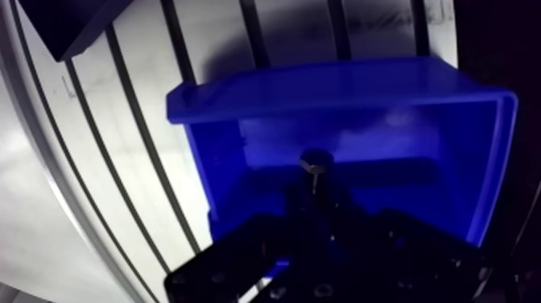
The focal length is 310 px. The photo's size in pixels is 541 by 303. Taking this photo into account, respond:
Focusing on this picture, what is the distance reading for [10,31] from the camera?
198mm

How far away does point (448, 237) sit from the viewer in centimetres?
10.8

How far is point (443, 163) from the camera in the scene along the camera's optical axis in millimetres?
177

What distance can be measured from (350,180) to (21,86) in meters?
0.30

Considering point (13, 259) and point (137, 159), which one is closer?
point (137, 159)

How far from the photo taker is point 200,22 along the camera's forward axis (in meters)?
0.18

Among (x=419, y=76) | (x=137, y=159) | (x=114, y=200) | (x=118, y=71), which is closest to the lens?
(x=419, y=76)

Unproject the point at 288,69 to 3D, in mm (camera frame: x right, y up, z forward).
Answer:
(17, 49, 174)

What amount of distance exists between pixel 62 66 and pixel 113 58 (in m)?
0.06

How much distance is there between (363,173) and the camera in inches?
8.10

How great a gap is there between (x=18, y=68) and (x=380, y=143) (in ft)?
1.03

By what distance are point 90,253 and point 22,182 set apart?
116 millimetres

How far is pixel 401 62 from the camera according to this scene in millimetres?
155

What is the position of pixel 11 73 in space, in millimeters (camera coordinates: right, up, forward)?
(-229, 75, 211)

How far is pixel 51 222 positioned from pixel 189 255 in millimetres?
179

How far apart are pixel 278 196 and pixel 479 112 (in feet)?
0.46

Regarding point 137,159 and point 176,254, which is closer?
point 137,159

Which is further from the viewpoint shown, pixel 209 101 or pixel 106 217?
pixel 106 217

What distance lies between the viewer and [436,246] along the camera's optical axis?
0.345 feet

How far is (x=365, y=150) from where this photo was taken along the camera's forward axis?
7.82 inches

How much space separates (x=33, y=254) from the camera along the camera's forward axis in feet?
1.16

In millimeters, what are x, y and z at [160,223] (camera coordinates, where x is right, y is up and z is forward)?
(-91, -64, 271)

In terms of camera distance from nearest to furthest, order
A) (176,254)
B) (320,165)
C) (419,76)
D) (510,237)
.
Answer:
(419,76)
(320,165)
(176,254)
(510,237)
